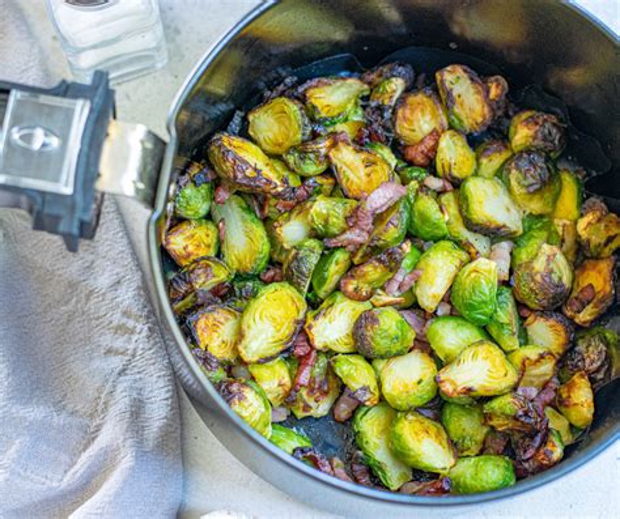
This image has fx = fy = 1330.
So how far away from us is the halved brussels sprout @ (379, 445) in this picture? 57.7 cm.
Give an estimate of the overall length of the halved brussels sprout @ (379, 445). 3.8 cm.
